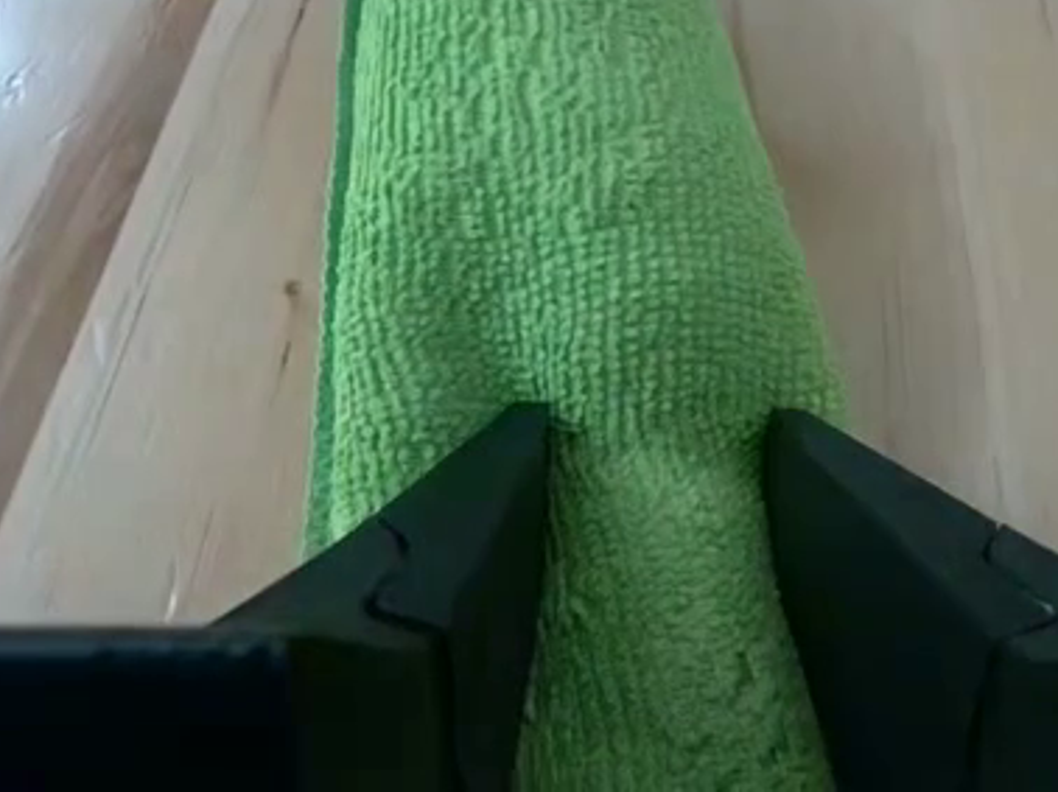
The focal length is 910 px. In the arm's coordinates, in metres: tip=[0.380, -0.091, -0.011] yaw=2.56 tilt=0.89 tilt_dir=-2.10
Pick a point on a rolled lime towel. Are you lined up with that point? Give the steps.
Rolled lime towel: pixel (569, 317)
Going straight down, the gripper lands at: (673, 454)
Gap right in the image ≈ -0.012 m
Gap up in the image ≈ 0.013 m
Image right, in the arm's axes = (cos(yaw), sin(yaw)) = (cos(2.56), sin(2.56)) = (-0.836, 0.549)
Image up, in the arm's axes = (-sin(yaw), cos(yaw)) = (-0.549, -0.836)
Move = gap right * image right + gap up * image up = -0.012 * (-0.836, 0.549) + 0.013 * (-0.549, -0.836) = (0.003, -0.017) m
Target = tip + move = (0.380, -0.091) + (0.003, -0.017) = (0.383, -0.108) m
Length of the move = sqrt(0.003^2 + (-0.017)^2) = 0.017 m
Lined up (within 0.02 m)? 0.017 < 0.02, so yes
